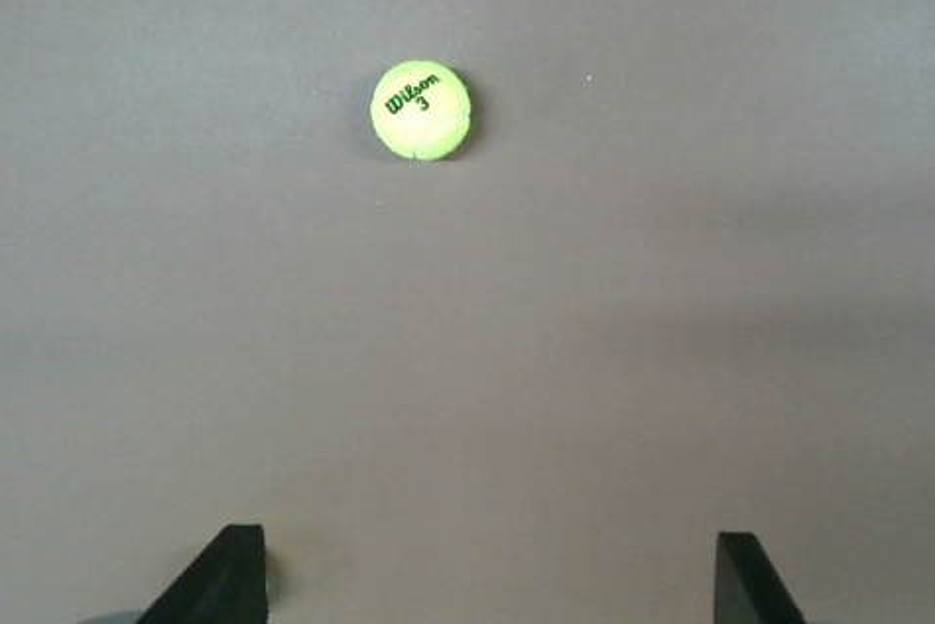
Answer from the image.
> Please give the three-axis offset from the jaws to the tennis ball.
6.9 cm left / 14.9 cm up / 35.8 cm forward
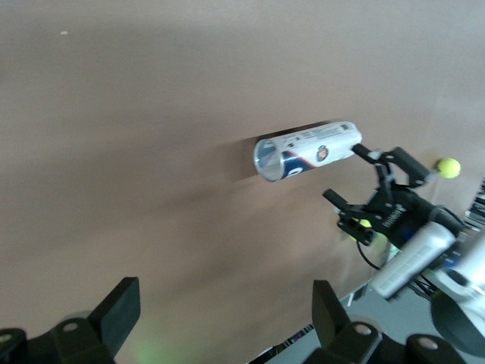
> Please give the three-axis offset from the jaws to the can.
7.5 cm right / 8.2 cm up / 32.1 cm forward
